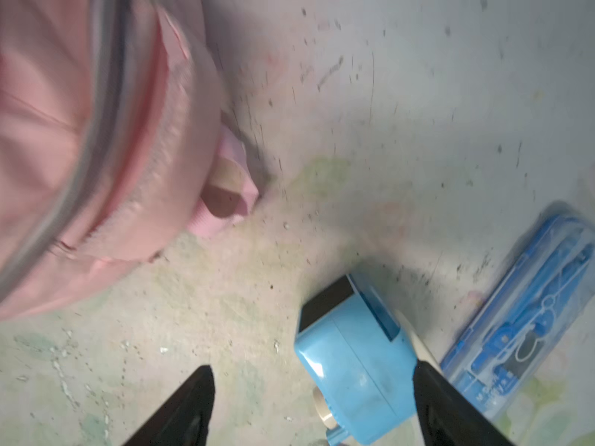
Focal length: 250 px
Input: Which of these is closer to the viewer: the blue sharpener at (356,371) or the surface at (302,32)?
Output: Looks like the blue sharpener at (356,371).
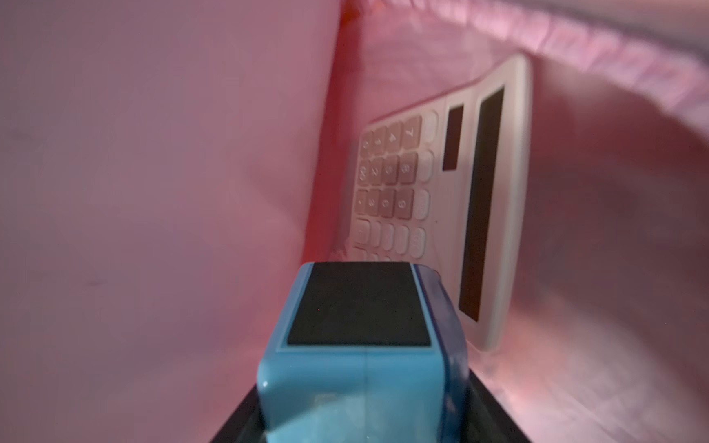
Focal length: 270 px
Input: Which of these is closer to the viewer: the blue box at (358,363) or the white calculator at (443,190)?
Output: Looks like the blue box.
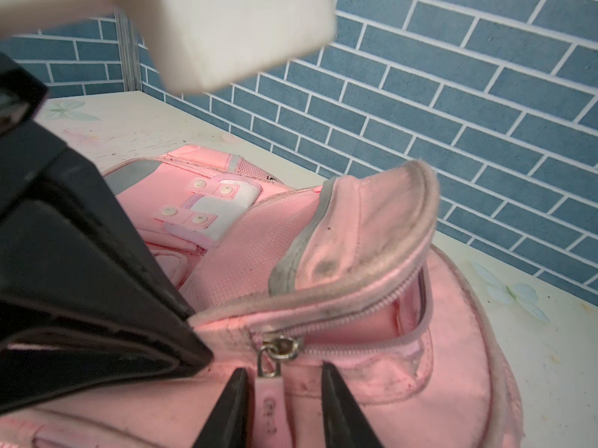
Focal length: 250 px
Input: Which of these is closer to the viewer: the surface at (311,125) or the surface at (308,425)?
Output: Looks like the surface at (308,425).
